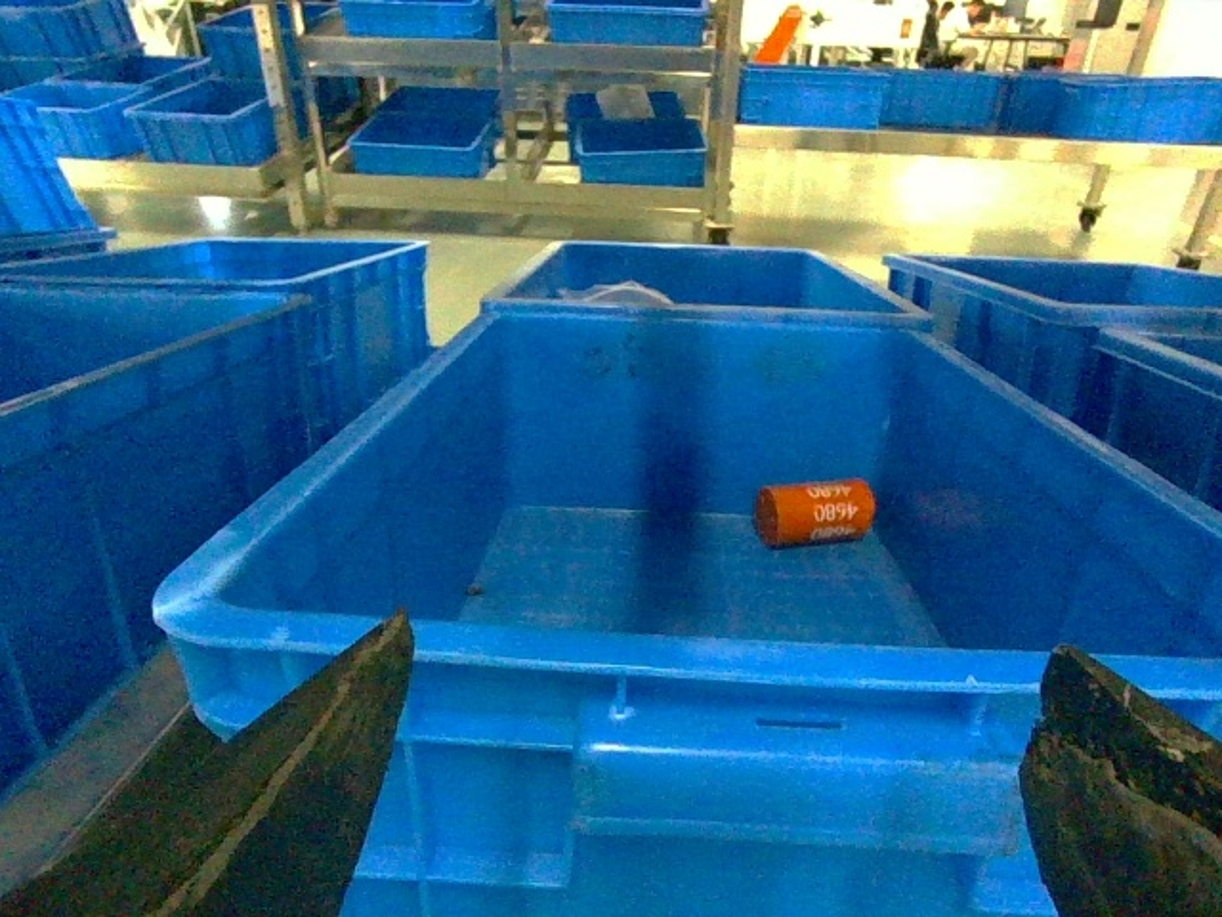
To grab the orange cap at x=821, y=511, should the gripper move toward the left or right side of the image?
right
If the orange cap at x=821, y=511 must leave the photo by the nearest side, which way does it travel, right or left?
right
